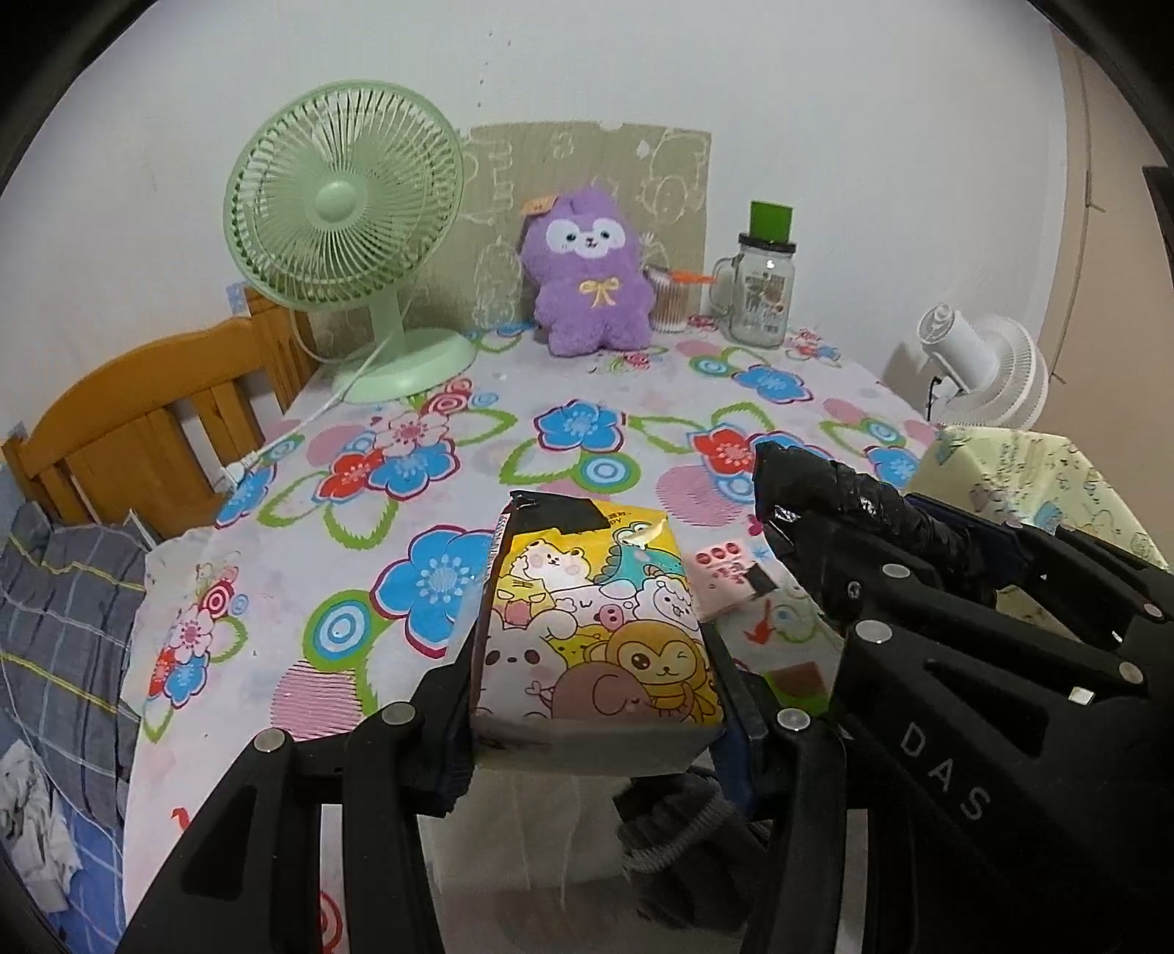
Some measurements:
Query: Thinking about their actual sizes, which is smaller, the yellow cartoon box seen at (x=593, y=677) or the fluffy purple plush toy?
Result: yellow cartoon box
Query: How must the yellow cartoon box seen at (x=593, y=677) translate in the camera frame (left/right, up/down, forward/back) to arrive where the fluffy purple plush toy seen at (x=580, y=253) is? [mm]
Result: left: 12, up: 313, forward: 354
